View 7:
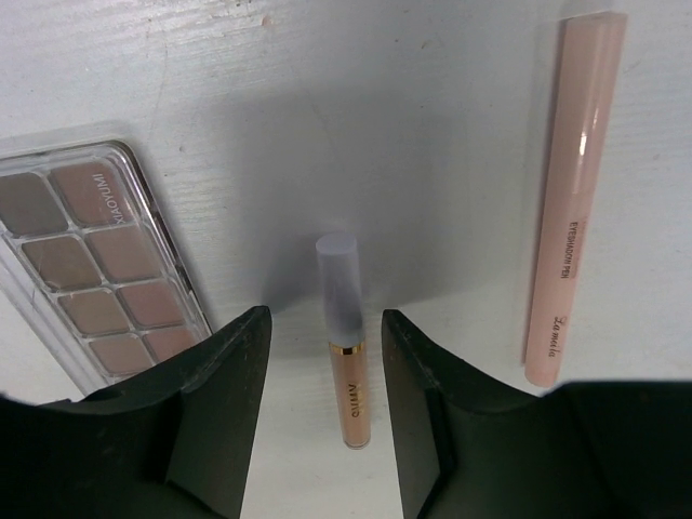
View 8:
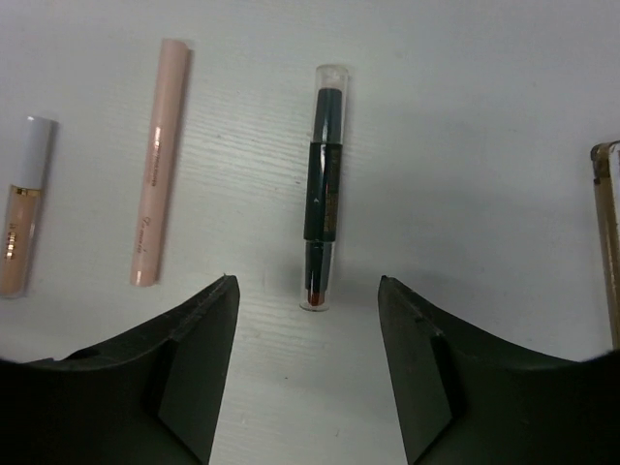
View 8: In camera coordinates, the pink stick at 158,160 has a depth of 20 centimeters.
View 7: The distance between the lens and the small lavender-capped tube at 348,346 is 15 centimeters.
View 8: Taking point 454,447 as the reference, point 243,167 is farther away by 13 centimeters.
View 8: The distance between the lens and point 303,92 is 20 centimeters.
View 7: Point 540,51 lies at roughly 11 centimeters from the camera.
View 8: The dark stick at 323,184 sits 19 centimeters from the camera.
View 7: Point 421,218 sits 13 centimeters from the camera.
